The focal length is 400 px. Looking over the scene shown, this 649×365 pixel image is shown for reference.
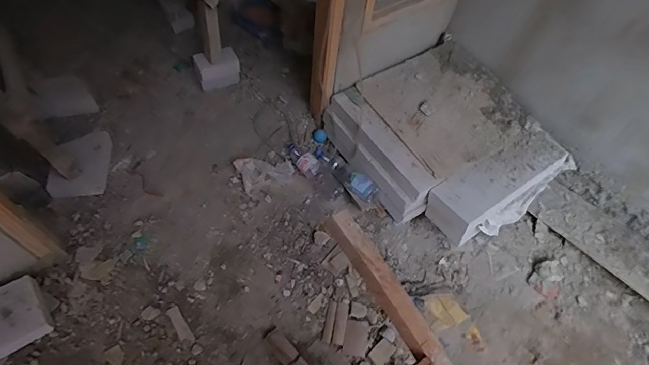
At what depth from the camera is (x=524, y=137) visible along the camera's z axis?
5.523ft

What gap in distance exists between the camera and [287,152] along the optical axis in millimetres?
1853

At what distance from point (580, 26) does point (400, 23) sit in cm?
67.9

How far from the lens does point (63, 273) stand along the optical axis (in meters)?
1.45

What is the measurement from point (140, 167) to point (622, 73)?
6.462ft

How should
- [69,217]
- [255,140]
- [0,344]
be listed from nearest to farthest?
[0,344] < [69,217] < [255,140]

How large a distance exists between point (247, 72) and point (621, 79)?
5.377 feet

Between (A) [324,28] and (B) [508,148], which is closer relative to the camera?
(A) [324,28]

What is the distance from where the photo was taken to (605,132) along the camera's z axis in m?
1.59

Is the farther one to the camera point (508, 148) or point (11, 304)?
point (508, 148)

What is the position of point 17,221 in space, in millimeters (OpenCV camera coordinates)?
(-984, 123, 1271)

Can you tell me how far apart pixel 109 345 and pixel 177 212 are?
54.7 centimetres

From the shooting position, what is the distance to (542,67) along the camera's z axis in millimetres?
1680

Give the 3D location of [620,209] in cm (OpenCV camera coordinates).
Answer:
(123.0, 11.0, 165.1)

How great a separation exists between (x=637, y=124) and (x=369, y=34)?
106.5 cm

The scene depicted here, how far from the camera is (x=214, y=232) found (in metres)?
1.63

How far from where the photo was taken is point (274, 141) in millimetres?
1894

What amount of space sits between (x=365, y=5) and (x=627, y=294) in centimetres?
151.4

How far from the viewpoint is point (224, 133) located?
6.278 feet

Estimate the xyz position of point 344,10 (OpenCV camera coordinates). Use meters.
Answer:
(0.072, -0.624, 1.440)

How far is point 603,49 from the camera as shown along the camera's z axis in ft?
4.81

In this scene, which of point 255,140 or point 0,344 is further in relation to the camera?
point 255,140

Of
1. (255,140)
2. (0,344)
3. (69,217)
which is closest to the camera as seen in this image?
(0,344)
